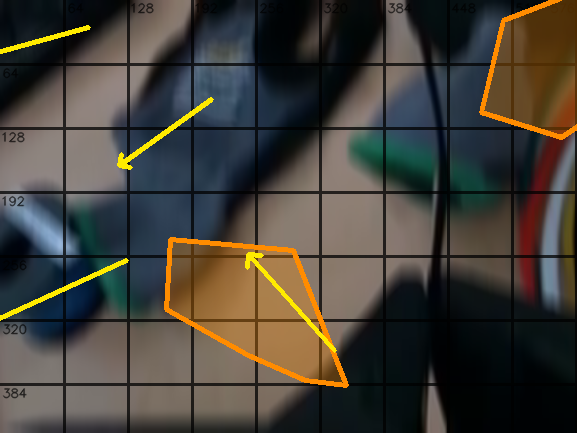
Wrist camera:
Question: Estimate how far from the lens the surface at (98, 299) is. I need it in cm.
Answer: 29.2 centimetres

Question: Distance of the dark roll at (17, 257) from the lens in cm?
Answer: 29.5 centimetres

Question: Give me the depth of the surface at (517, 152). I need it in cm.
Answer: 18.1 centimetres

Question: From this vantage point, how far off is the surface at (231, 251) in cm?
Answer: 26.7 centimetres

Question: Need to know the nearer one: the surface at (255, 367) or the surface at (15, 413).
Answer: the surface at (255, 367)

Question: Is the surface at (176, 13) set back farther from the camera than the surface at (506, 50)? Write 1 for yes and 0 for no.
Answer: 1

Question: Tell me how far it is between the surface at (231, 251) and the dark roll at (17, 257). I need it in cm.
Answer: 10.3 centimetres

